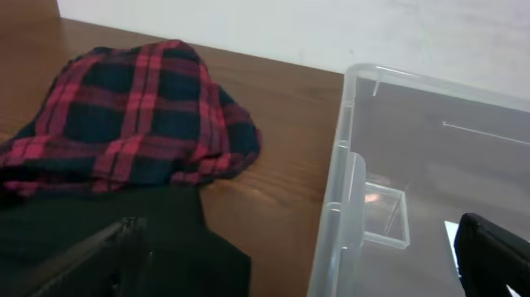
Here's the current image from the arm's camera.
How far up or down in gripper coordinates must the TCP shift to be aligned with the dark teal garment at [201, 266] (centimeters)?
down 12.7

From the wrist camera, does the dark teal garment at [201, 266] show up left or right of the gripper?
left

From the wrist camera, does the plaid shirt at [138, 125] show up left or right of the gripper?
left

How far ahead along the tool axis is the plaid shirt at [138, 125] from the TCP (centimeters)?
21.4

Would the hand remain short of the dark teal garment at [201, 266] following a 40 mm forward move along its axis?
yes

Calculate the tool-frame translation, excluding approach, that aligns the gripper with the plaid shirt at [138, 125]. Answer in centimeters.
left 15.3, down 7.6

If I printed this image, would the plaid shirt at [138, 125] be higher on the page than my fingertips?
yes

